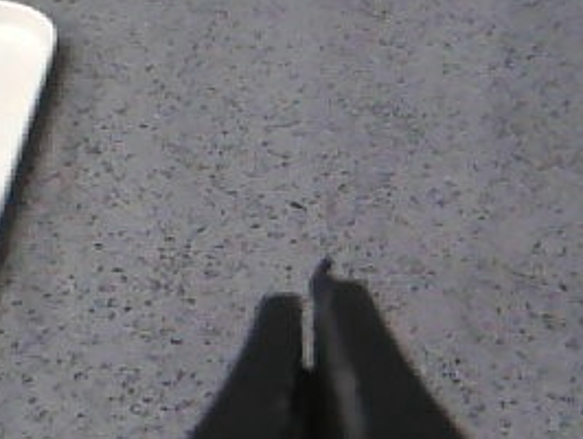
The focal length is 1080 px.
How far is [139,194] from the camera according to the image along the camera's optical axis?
409mm

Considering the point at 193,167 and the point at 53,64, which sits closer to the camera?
the point at 193,167

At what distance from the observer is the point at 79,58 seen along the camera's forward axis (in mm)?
476

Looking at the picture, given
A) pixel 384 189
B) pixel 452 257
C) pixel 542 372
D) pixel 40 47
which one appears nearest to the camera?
pixel 542 372

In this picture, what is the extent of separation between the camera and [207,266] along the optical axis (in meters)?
0.38

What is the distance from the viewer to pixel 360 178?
419 millimetres

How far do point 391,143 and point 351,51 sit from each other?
69mm

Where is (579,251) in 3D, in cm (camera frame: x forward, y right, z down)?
(39.4, 10.4, 1.1)

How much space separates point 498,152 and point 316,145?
0.07 m

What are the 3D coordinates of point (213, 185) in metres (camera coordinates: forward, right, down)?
(0.415, -0.030, -0.013)

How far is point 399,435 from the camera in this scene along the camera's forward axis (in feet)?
0.28

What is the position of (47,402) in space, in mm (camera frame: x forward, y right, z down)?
(338, -74, 54)

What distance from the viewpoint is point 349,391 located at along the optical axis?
93mm

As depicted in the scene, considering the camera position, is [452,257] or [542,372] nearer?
[542,372]

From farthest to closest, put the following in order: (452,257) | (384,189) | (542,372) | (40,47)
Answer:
(40,47)
(384,189)
(452,257)
(542,372)

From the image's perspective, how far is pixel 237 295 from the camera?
372 millimetres

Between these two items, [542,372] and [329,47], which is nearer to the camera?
[542,372]

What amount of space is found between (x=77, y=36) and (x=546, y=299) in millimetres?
243

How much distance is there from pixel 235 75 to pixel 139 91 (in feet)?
0.14

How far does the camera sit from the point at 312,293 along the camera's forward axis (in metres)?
0.36

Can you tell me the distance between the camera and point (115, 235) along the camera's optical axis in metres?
0.39

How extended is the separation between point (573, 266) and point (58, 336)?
179 mm
